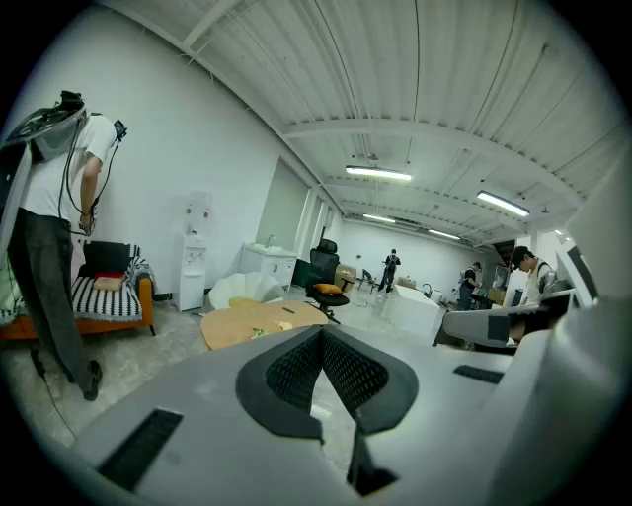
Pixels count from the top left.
Q: Distance from camera to the spot at (418,166) minus distance to the spot at (322,317): what is it, in feet? A rough figure will do.
A: 3 ft
Q: Depth check: is the spot at (417,157) in front of the spot at (410,128) from the camera's point of view?
A: no
Q: Find the depth of the spot at (329,251). Answer in feet. A rough figure will do.
A: 8 ft
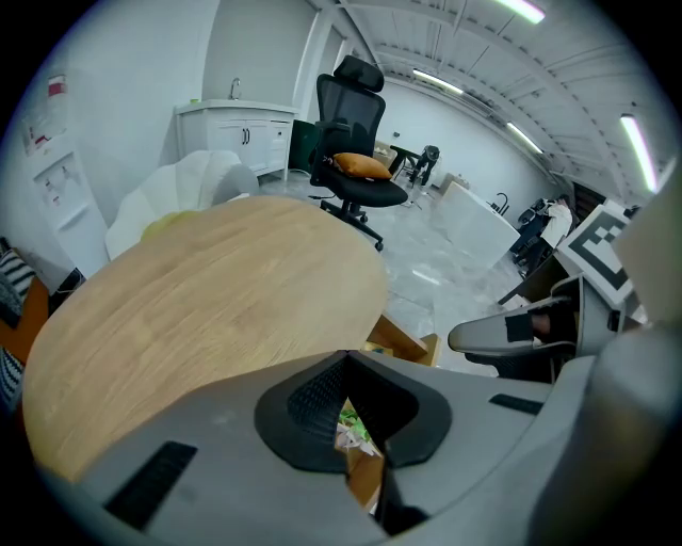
Q: Distance from camera to the spot at (481,229) minus distance to the spot at (321,335): what is it, in feet? A rough figure will do.
A: 4 ft
Q: Depth check: is the spot at (404,234) in front of the spot at (449,284) from the camera's point of view?
A: no
Q: Find the depth of the spot at (400,228). Answer in feet. A rough figure will do.
A: 5 ft
